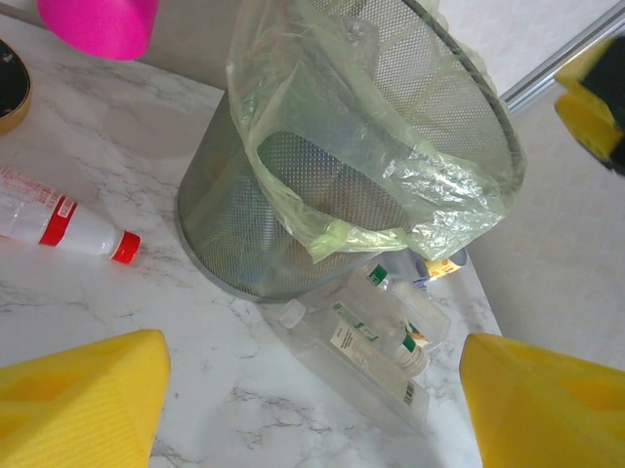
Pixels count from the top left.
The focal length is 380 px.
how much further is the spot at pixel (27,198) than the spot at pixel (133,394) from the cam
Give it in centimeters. 22.7 cm.
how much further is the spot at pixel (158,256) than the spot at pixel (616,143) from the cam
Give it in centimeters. 12.1 cm.
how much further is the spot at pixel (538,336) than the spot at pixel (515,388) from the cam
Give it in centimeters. 65.9 cm.
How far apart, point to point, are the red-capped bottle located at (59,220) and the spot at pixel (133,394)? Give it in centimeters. 30.3 cm.
